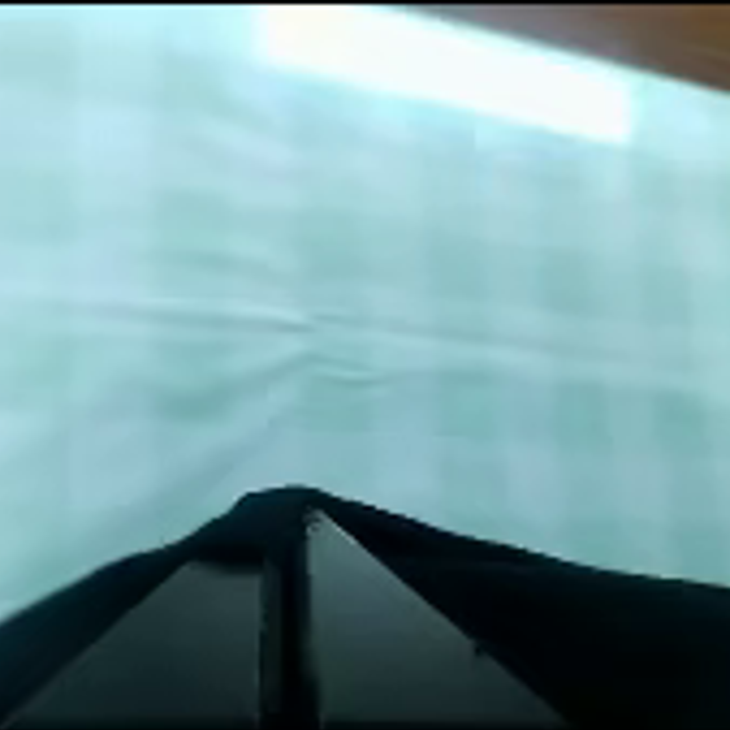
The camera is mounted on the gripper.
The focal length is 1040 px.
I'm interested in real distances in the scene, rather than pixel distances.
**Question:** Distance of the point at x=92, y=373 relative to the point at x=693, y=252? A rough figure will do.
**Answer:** 0.39 m

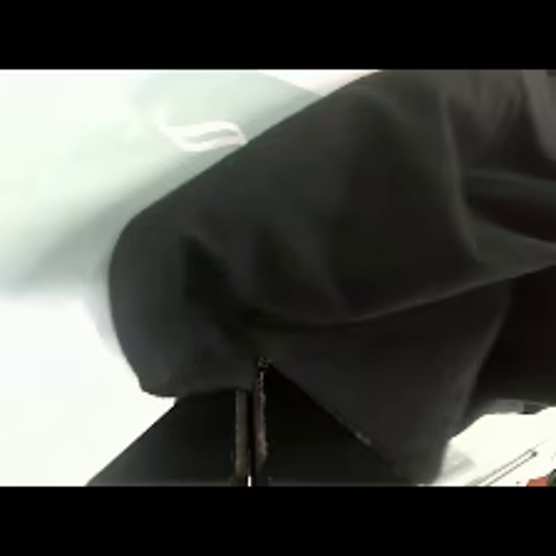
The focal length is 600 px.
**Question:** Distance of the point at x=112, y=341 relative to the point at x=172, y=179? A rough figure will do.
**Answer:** 0.05 m

